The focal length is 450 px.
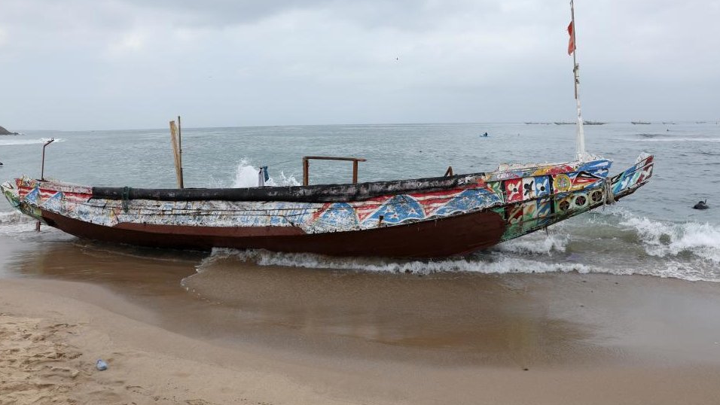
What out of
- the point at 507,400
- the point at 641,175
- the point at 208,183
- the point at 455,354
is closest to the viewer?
the point at 507,400

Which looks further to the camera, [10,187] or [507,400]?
[10,187]

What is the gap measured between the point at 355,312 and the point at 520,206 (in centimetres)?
303

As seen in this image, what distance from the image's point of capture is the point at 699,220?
435 inches

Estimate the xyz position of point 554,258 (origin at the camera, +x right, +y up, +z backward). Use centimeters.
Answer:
(344, -99, -790)

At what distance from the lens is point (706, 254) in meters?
7.93

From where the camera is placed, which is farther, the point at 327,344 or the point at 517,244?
the point at 517,244

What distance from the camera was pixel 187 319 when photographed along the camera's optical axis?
16.8 ft

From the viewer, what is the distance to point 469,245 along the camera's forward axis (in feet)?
23.3

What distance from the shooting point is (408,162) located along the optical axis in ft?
88.8

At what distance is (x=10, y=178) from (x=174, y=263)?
19.6 meters

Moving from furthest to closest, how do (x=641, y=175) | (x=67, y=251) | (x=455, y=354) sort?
(x=67, y=251), (x=641, y=175), (x=455, y=354)

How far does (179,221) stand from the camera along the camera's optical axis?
7.81 metres

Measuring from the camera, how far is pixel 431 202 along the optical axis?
6.74 m

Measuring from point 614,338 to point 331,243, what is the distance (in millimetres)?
4082

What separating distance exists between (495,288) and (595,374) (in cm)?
234

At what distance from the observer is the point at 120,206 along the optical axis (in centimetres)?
823

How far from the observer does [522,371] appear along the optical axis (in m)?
4.03

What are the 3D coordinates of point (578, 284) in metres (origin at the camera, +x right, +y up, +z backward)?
(3.18, -1.20, -6.52)

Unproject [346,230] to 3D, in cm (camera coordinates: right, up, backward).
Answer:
(-22, -44, -698)

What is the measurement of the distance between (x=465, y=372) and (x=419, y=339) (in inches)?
30.8

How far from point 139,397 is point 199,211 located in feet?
15.5

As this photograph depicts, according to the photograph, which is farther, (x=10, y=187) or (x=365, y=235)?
(x=10, y=187)
